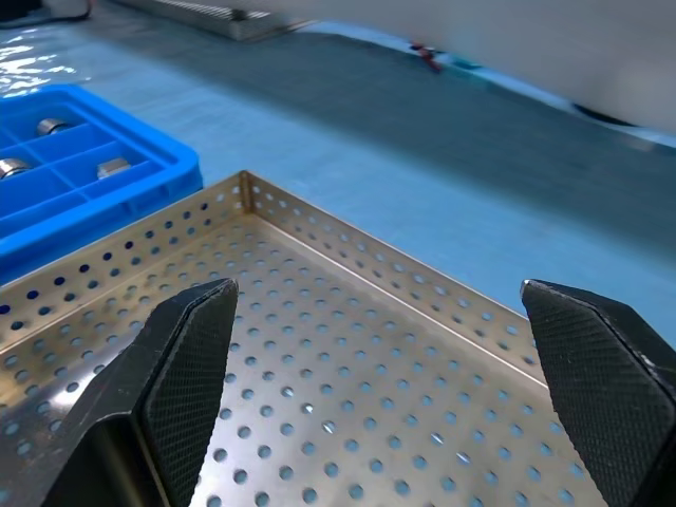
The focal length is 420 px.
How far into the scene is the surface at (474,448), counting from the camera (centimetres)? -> ~20.0 cm
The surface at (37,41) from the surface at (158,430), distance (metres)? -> ~0.912 m
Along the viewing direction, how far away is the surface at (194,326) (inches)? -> ~3.0 in
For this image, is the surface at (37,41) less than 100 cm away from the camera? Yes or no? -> yes
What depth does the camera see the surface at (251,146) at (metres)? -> ~0.426 m
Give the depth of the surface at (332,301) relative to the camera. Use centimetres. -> ~27.3 cm
